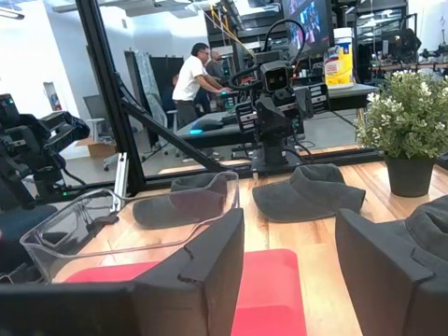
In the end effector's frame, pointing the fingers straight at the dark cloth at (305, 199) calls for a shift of 6.1 centimetres to the right and 18.4 centimetres down.
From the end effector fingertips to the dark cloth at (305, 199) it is 43.8 centimetres.
